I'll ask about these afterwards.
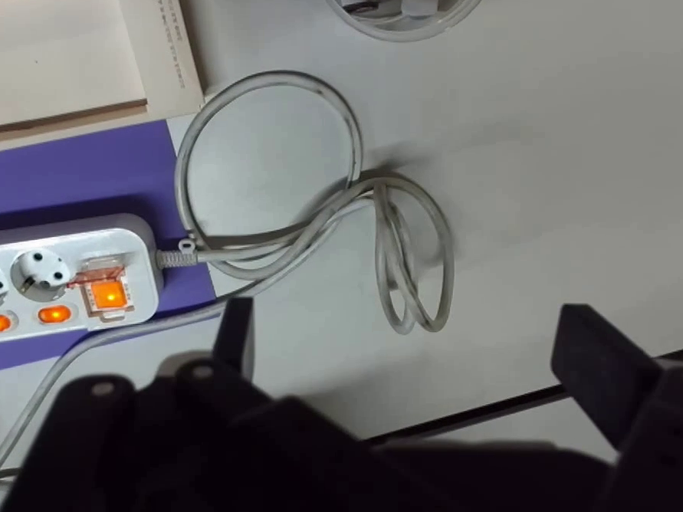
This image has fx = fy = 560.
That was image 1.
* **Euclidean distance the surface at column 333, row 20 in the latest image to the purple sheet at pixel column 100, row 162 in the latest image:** 19.1 cm
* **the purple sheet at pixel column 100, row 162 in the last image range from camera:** 38.9 cm
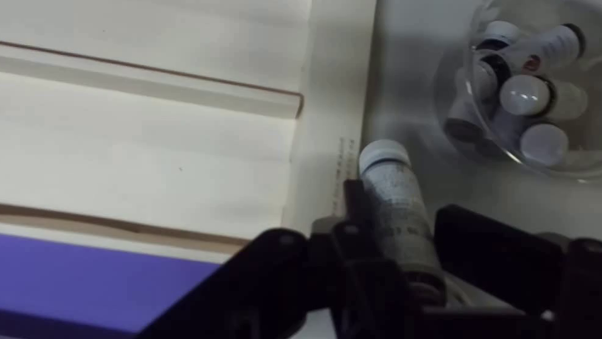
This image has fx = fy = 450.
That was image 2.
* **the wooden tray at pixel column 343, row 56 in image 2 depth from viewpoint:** 26.0 cm
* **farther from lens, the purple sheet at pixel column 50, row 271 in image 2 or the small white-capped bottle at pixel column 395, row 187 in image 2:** The purple sheet
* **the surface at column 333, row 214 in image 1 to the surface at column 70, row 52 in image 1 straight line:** 21.1 cm
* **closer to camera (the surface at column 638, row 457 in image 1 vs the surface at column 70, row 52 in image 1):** The surface at column 638, row 457 in image 1
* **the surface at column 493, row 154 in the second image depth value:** 28.9 cm
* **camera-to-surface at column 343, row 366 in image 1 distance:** 50.0 cm
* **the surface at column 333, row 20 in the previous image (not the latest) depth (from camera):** 38.9 cm
